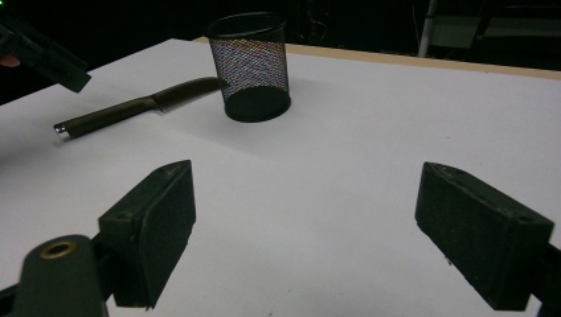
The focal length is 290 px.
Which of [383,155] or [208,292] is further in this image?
[383,155]

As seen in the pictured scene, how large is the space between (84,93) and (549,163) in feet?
1.89

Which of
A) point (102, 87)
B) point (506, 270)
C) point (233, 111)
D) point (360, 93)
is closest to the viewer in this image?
point (506, 270)

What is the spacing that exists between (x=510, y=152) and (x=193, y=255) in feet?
0.90

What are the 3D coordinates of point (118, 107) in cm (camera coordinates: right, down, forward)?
(-20.4, -6.4, 36.2)

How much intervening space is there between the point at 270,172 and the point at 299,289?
11.1 centimetres

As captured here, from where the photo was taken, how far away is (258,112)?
1.061 feet

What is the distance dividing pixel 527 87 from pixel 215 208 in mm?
371

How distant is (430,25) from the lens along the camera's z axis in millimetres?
1440

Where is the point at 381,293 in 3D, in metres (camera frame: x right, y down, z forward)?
(0.060, 0.080, 0.168)

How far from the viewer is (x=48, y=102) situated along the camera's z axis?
1.409ft

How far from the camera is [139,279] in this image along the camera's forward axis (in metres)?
0.06

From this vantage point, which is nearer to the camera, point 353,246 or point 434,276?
point 434,276

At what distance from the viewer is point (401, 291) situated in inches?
6.60

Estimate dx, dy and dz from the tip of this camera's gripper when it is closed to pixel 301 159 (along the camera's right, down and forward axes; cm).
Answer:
(1.1, -0.5, 15.8)

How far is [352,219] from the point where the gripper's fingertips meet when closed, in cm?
11.5

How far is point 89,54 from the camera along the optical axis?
117.0cm

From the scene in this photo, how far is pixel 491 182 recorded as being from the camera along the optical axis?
0.735 feet

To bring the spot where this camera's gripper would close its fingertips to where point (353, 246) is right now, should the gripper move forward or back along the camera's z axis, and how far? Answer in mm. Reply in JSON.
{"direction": "forward", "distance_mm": 81}

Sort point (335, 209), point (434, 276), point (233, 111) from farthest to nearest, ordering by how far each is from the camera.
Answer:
1. point (233, 111)
2. point (335, 209)
3. point (434, 276)

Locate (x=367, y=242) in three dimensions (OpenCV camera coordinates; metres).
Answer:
(0.059, 0.057, 0.195)

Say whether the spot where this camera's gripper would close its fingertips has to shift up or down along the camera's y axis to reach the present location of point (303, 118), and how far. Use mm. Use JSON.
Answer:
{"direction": "up", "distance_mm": 52}

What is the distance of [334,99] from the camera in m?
0.35

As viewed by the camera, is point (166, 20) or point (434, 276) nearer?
point (434, 276)

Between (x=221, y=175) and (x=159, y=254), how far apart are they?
0.646 ft

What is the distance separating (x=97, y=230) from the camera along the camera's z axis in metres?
0.23

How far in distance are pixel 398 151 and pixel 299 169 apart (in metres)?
0.09
